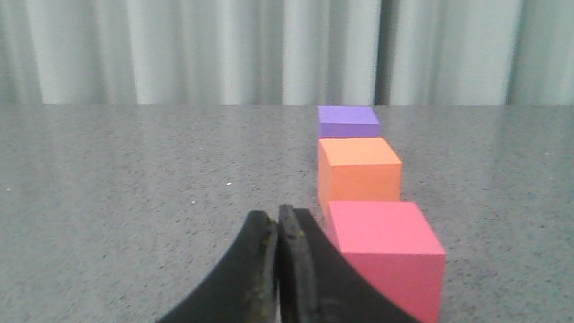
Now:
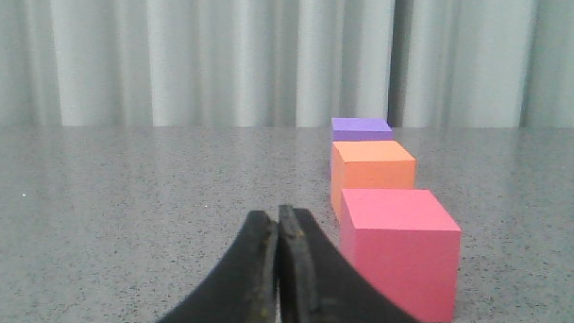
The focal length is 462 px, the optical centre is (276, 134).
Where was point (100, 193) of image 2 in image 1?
[86, 186]
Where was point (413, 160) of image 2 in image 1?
[399, 162]
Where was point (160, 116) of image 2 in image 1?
[144, 93]
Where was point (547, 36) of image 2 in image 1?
[537, 13]
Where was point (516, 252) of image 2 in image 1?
[498, 254]
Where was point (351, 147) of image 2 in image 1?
[338, 147]
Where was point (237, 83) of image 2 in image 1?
[223, 61]
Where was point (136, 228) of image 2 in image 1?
[124, 228]
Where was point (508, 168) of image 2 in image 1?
[492, 155]
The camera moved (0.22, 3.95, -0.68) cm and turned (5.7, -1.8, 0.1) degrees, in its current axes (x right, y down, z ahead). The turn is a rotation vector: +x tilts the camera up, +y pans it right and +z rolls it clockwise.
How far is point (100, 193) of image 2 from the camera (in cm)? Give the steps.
Match in image 1: (86, 186)
Lens distortion: small
Corrected for the turn = (86, 186) rotated by (-5.7, 1.8, -0.1) degrees = (100, 233)
Shift in y = 233 - 193 = 40 px
Pixels from centre = 233 - 134 = 99 px
Depth = (focal length * move down - pixels from centre * move ahead) / shift = (462 * 3.95 - 99 * (-0.68)) / 40 = (1824.9 - (-67.32)) / 40 = 1892.22 / 40 = 47.3 cm
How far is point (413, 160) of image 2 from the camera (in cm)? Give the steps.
Match in image 1: (399, 162)
Lens distortion: small
Corrected for the turn = (399, 162) rotated by (-5.7, 1.8, -0.1) degrees = (416, 209)
Shift in y = 209 - 160 = 49 px
Pixels from centre = 209 - 134 = 75 px
Depth = (focal length * move down - pixels from centre * move ahead) / shift = (462 * 3.95 - 75 * (-0.68)) / 49 = (1824.9 - (-51)) / 49 = 1875.9 / 49 = 38.3 cm
